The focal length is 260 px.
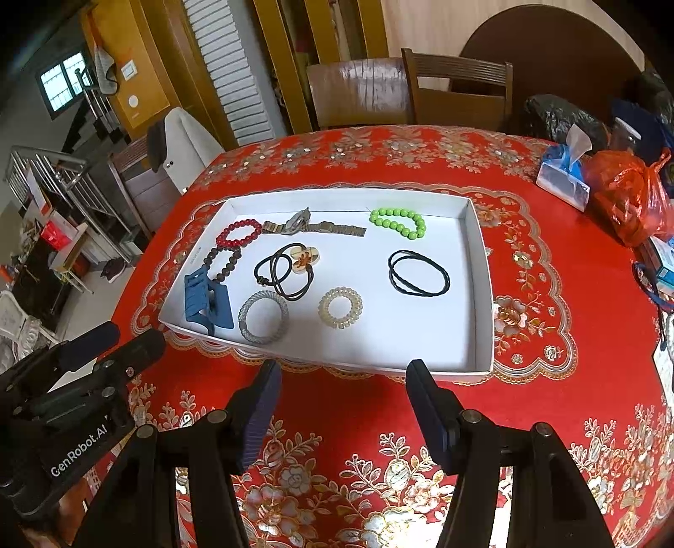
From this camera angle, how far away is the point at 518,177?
1.070ft

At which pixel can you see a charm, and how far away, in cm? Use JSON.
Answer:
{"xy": [305, 259], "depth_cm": 28.0}

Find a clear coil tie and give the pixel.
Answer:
[341, 307]

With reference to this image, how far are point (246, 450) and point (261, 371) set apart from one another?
0.042 metres

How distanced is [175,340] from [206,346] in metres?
0.053

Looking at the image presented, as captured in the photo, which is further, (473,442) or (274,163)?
(274,163)

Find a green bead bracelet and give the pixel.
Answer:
[398,223]

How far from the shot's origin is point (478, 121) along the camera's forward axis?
0.645 meters

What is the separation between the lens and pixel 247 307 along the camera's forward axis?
263mm

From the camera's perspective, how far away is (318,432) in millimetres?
192

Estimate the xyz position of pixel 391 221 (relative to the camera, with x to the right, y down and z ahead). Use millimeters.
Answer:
(61, -91, 293)

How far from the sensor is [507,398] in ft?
0.581

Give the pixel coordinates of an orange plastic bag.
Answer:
[627,198]

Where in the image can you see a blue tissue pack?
[562,175]

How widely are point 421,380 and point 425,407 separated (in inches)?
0.49

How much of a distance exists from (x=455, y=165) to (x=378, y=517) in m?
0.469

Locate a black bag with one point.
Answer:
[556, 118]

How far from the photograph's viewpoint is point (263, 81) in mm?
764

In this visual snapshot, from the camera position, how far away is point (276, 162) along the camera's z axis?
1.461ft

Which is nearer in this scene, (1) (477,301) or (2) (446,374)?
(2) (446,374)

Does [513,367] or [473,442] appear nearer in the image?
[473,442]

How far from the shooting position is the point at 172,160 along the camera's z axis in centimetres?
67.4

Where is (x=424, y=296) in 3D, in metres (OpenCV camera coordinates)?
(0.081, -0.002, 0.240)
